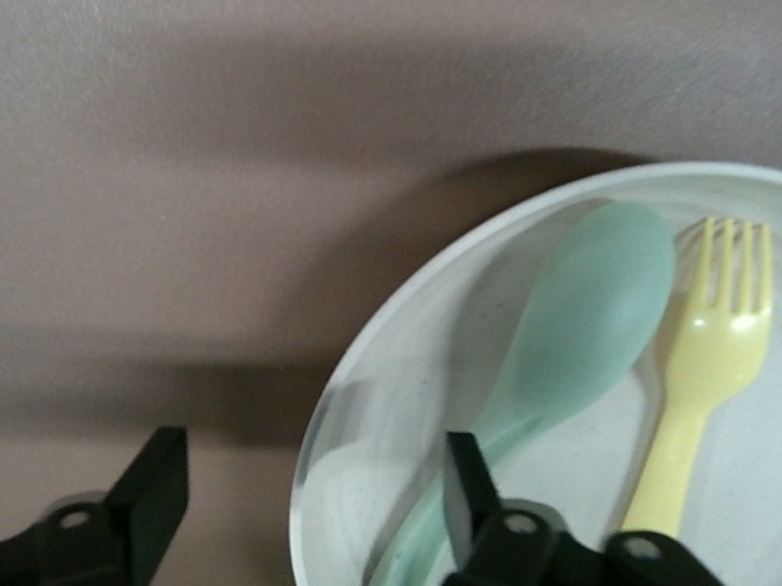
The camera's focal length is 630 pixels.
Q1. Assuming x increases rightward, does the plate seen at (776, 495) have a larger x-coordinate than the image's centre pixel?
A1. yes

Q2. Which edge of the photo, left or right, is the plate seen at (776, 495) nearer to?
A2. right

